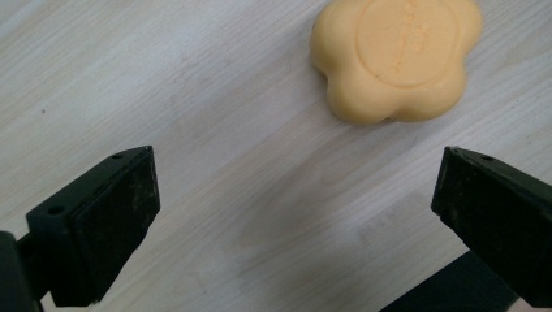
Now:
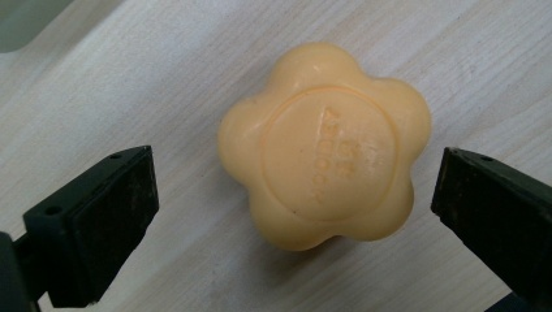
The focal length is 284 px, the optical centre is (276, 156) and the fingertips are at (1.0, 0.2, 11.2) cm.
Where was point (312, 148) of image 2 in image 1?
[395, 28]
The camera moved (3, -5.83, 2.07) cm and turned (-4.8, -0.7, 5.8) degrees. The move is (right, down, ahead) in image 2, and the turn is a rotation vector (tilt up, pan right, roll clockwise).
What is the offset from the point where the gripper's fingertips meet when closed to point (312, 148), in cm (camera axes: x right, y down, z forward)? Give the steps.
Same point in image 1: (395, 28)
Lens distortion: small
Without the rotation = (395, 28) rotated by (4.8, 0.7, -5.8) degrees = (389, -15)
Disparity in y = -15 - 148 = -163 px
Pixels from centre = -15 - 156 = -171 px
Depth = (focal length × move down - pixels from centre × move ahead) / disparity = (284 × (-5.83) - (-171) × 2.07) / (-163) = (-1655.72 - (-353.97)) / (-163) = -1301.75 / (-163) = 8.0 cm
Right of the camera = (x - centre x) × depth / focal length = (312 - 276) × 8.0 / 284 = 1.0 cm
Down from the camera = (y - centre y) × depth / focal length = (148 - 156) × 8.0 / 284 = -0.2 cm
From the fingertips = (right, down, depth) - fingertips = (1.0, -0.2, 8.0) - (1.0, 0.2, 11.2) = (0.0, -0.4, -3.2) cm
Would the fingertips close on that exact spot? maybe
